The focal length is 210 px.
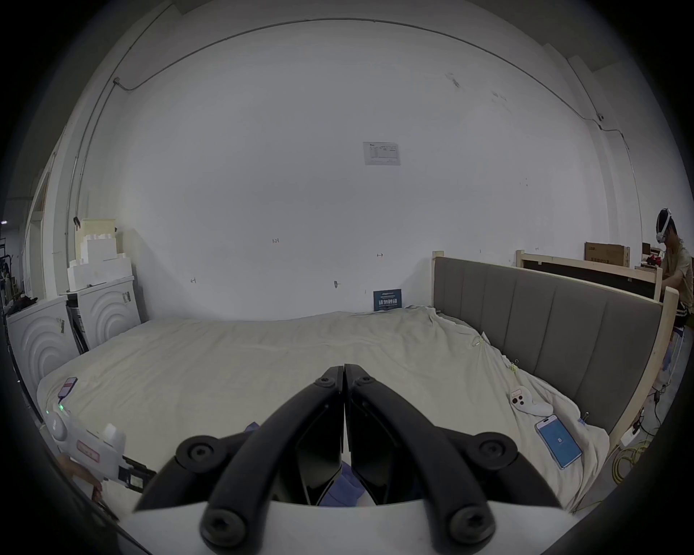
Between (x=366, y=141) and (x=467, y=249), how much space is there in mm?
959

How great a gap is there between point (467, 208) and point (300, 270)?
117.5 centimetres

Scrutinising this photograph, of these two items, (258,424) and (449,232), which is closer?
(258,424)

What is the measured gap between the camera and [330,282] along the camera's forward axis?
47.41 inches

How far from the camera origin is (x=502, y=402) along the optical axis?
35.0 centimetres

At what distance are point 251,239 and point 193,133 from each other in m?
1.002

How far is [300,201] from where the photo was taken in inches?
44.18

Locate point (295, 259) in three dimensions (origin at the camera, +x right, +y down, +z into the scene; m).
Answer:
(-0.301, -0.110, 1.171)

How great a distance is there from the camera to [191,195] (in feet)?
3.453

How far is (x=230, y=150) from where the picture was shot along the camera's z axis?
102.8 centimetres

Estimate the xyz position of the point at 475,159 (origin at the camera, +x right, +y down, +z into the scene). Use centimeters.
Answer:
(92.8, -86.0, 113.2)

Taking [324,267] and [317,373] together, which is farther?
[324,267]

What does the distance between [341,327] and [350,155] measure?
0.988 metres

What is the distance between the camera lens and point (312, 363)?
0.661m

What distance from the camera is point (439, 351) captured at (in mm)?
641

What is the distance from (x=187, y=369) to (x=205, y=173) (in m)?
1.188

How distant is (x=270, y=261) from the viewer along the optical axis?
1162mm

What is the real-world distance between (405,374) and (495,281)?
17.39 inches

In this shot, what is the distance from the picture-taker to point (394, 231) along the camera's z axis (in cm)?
118.5

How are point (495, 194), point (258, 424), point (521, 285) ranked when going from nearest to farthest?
point (258, 424)
point (521, 285)
point (495, 194)

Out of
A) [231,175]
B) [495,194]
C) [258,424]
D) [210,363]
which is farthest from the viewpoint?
[495,194]

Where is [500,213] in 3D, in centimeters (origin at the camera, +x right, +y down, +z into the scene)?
(114.4, -48.3, 120.5)

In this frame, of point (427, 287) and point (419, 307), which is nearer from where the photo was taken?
point (419, 307)
